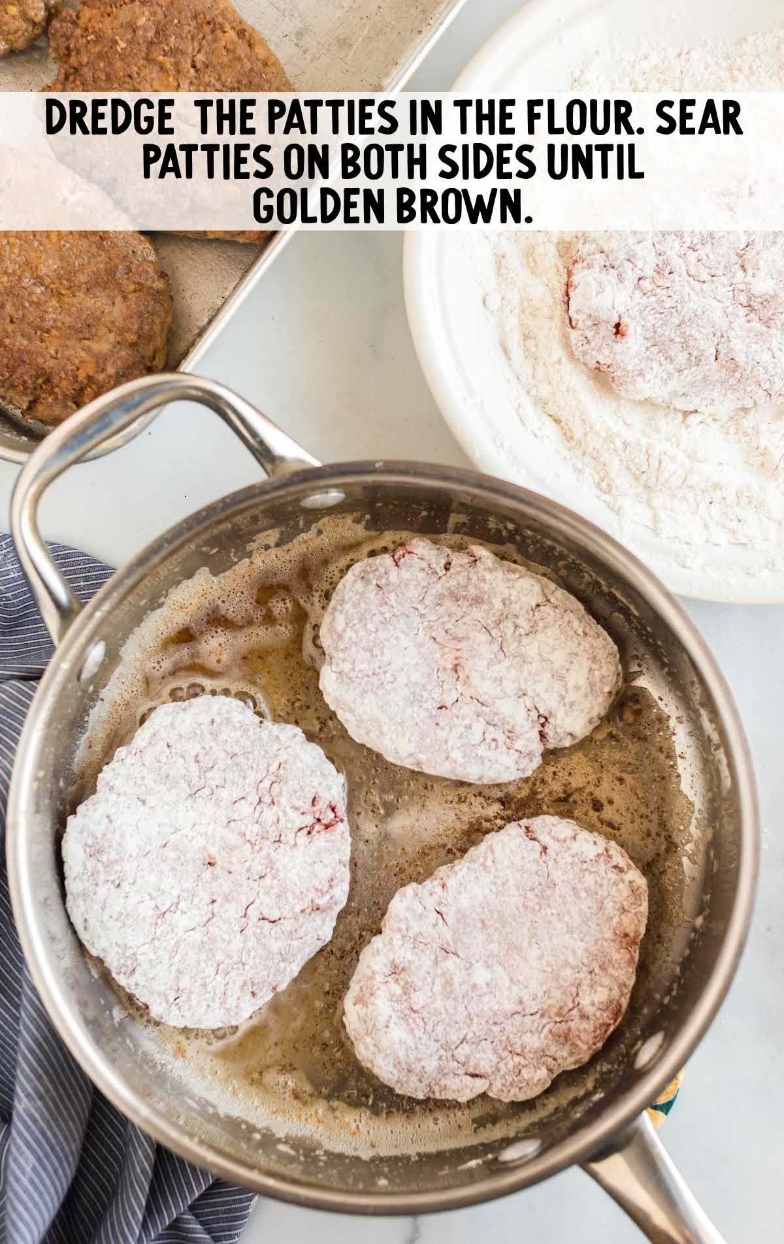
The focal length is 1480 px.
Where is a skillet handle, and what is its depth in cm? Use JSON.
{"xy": [101, 431], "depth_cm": 52.3}
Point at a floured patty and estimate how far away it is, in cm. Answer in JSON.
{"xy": [209, 860], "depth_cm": 57.0}
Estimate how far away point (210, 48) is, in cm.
60.3
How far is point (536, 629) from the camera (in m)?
0.578
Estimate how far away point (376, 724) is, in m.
0.580
